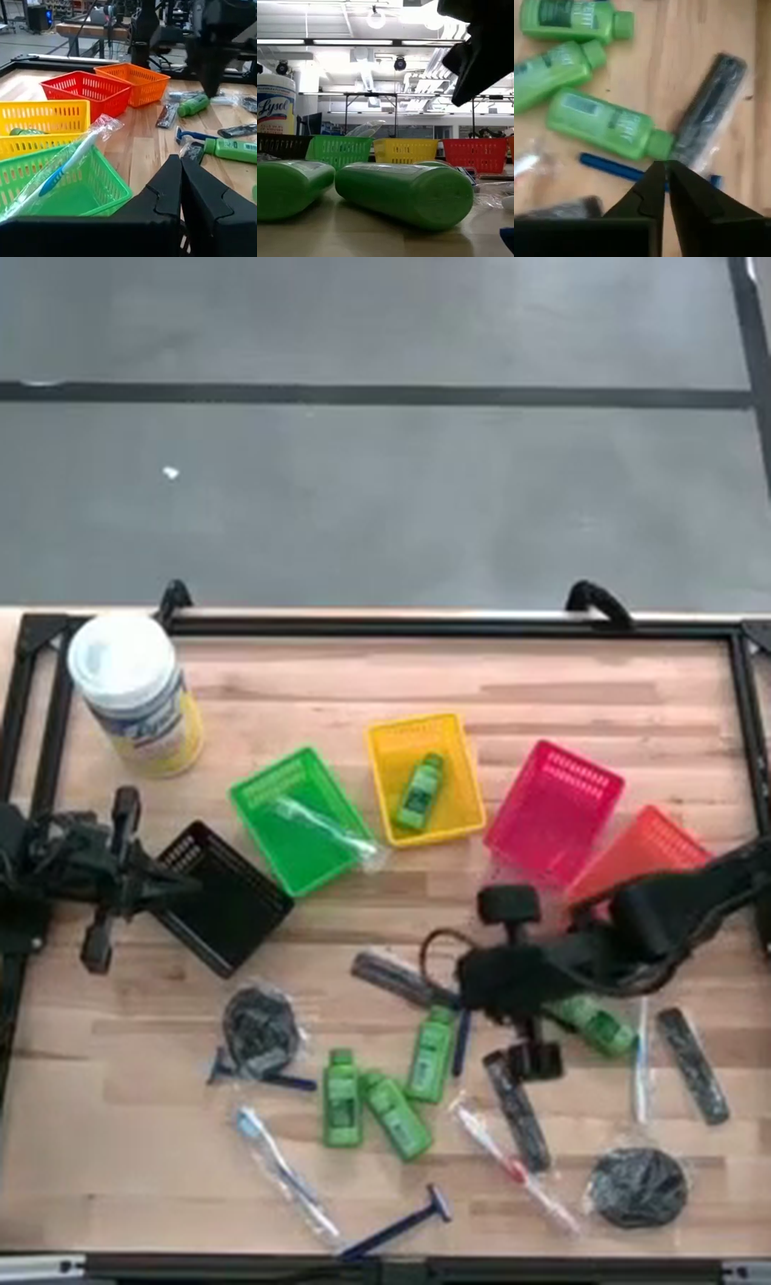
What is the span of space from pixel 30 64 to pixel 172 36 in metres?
0.589

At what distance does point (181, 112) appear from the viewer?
0.523m

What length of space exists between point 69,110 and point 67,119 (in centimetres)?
1.7

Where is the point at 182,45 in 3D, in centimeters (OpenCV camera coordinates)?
(8.1, -12.5, 35.1)

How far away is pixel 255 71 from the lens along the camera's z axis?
2.432 feet

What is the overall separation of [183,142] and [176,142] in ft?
0.045

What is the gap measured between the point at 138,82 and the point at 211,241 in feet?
2.019

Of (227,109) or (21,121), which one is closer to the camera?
(21,121)

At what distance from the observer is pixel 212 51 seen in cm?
34.9

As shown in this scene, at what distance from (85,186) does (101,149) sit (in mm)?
102

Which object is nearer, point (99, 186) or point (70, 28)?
point (99, 186)

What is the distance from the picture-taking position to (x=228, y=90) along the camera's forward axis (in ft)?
2.300

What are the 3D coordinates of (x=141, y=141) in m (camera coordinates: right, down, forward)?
(0.025, 0.023, 0.436)

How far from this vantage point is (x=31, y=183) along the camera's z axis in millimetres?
258

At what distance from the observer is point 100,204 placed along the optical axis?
29.3cm

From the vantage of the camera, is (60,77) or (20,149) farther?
(60,77)

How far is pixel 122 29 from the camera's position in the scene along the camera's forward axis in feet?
6.460

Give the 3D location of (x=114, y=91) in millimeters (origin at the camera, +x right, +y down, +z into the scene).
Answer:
(-30, -83, 549)

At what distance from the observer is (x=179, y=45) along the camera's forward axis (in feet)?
1.146

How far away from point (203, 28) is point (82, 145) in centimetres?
24.2

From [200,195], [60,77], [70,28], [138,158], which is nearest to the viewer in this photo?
[200,195]

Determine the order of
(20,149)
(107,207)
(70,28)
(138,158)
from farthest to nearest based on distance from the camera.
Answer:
(70,28) > (138,158) > (20,149) > (107,207)

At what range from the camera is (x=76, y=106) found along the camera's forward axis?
430 millimetres
